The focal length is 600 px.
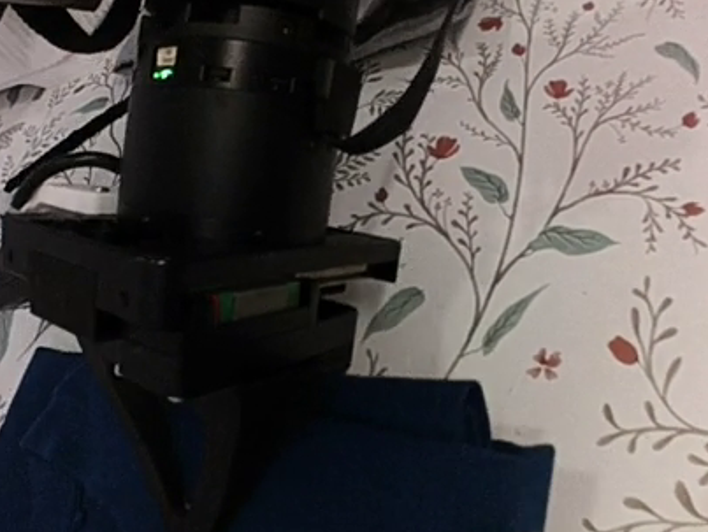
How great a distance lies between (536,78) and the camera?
24.2 cm

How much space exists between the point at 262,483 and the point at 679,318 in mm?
139

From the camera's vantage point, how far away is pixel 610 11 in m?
0.250

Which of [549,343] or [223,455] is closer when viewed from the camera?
[223,455]

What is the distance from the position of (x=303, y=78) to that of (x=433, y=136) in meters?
0.121

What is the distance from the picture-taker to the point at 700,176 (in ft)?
0.640

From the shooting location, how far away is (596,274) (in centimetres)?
19.0

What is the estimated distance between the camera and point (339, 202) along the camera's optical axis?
0.783 feet

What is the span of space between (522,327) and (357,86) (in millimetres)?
95

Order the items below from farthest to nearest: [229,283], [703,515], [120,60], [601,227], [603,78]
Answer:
[120,60] → [603,78] → [601,227] → [703,515] → [229,283]

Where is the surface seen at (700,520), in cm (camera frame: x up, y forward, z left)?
(-7.2, 14.1, -9.9)

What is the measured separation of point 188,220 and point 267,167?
2.1cm

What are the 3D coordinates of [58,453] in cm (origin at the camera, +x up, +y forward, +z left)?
(-6.8, 19.5, 10.9)

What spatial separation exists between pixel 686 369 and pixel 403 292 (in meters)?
0.099

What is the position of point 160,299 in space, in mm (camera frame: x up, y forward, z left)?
(-6, 103, 34)

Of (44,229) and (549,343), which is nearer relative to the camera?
(44,229)

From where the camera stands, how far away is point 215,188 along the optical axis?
0.127m

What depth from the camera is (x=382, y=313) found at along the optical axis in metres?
0.208

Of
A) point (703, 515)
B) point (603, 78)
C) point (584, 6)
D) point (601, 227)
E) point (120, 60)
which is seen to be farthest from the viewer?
point (120, 60)

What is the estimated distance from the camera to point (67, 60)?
352 millimetres

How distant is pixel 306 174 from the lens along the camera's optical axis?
0.137 m

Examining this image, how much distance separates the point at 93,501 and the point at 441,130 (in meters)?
0.195

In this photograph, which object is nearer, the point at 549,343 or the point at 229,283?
the point at 229,283
